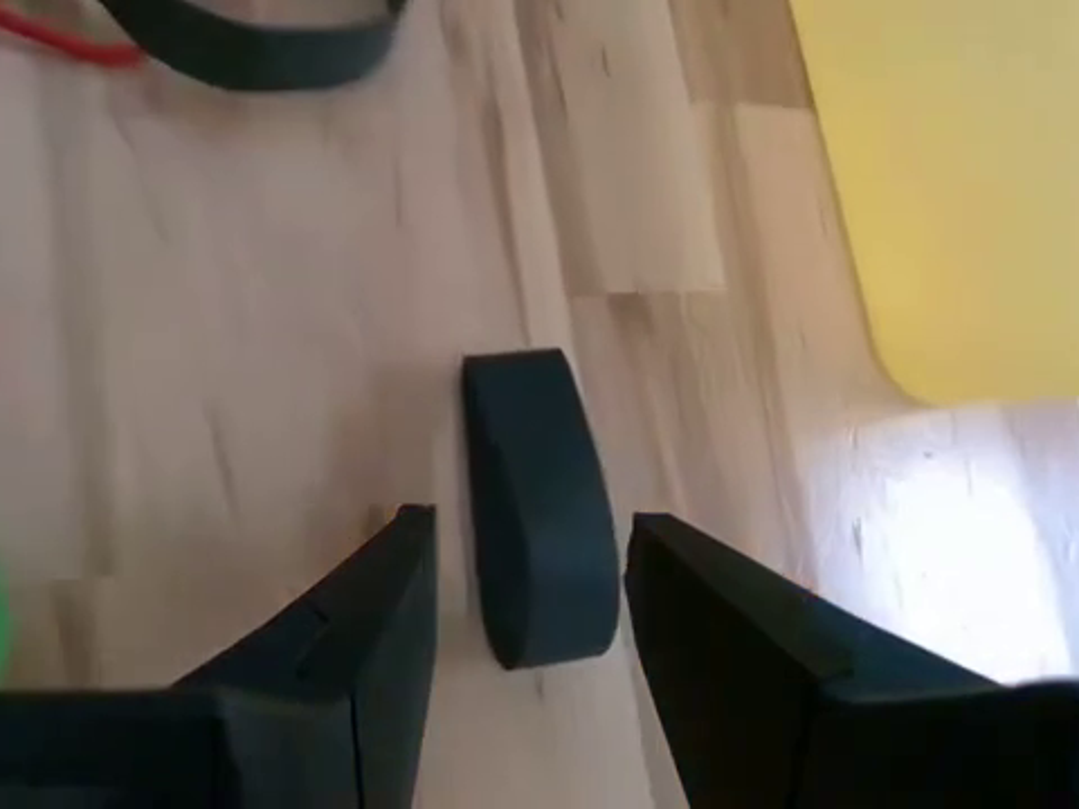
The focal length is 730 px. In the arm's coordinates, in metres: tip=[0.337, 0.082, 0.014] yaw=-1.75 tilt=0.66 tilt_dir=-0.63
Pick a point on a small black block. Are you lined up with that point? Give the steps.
Small black block: pixel (540, 540)
Where the gripper would land, going straight down: (517, 533)
Error right in the image ~ 0.004 m
Error up in the image ~ -0.001 m
Image right, in the arm's axes = (cos(yaw), sin(yaw)) = (cos(-1.75), sin(-1.75)) = (-0.178, -0.984)
Image up, in the arm's axes = (-sin(yaw), cos(yaw)) = (0.984, -0.178)
Move = error right * image right + error up * image up = 0.004 * (-0.178, -0.984) + (-0.001) * (0.984, -0.178) = (-0.002, -0.004) m
Target = tip + move = (0.337, 0.082) + (-0.002, -0.004) = (0.335, 0.078) m
Distance to move = sqrt((-0.002)**2 + (-0.004)**2) = 0.004 m
Lined up (within 0.02 m)? 0.004 < 0.02, so yes
